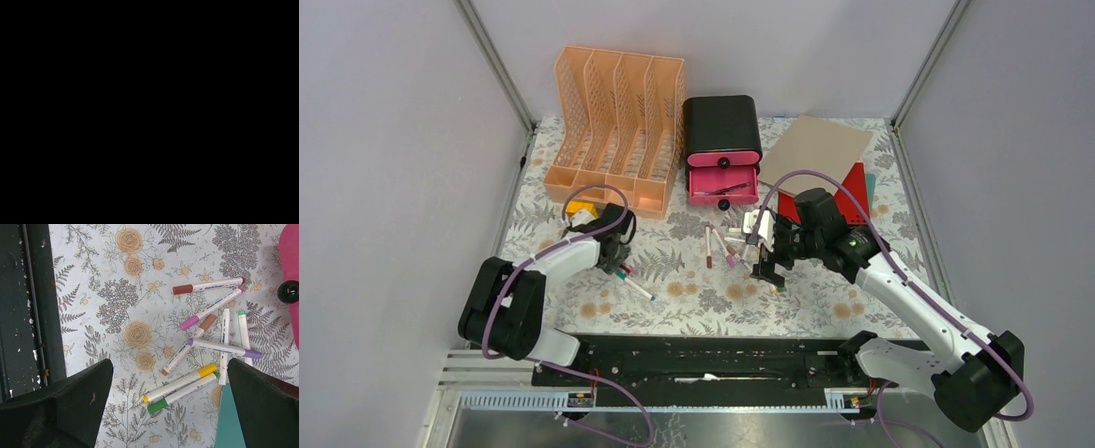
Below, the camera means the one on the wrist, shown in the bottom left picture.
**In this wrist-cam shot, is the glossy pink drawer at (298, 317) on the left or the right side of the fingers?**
Pretty sure it's right.

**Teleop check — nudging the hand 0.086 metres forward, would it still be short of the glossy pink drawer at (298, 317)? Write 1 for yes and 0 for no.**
1

